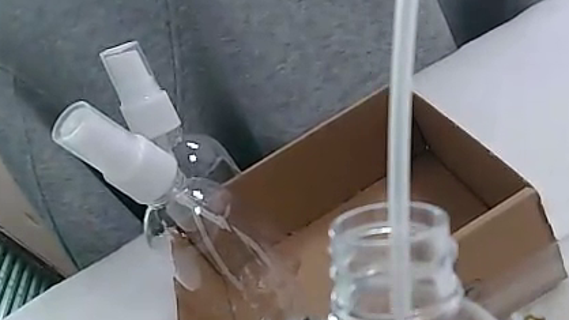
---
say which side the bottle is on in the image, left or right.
left

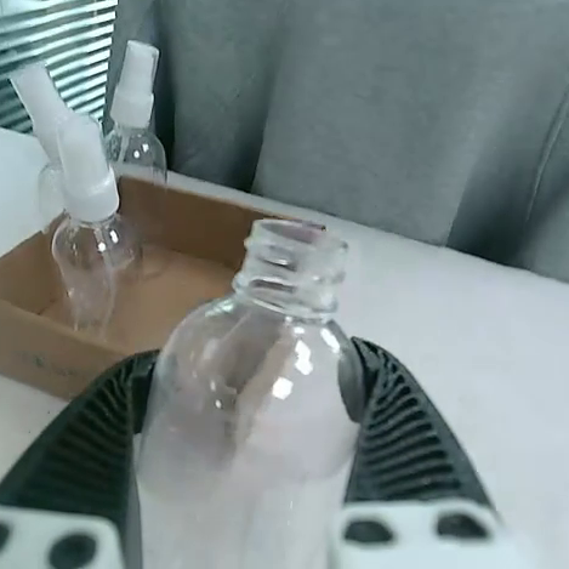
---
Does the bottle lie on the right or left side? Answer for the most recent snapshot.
left

